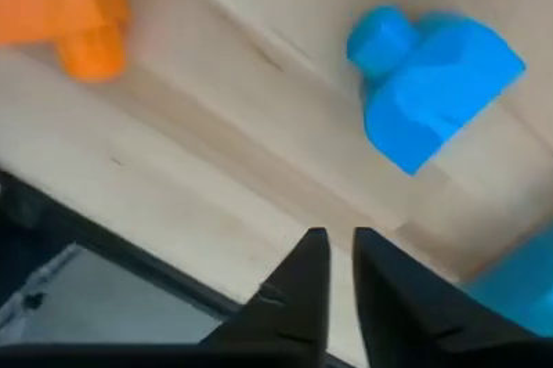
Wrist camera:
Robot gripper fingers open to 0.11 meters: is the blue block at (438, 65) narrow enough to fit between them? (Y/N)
Y
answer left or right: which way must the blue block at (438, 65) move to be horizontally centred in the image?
left
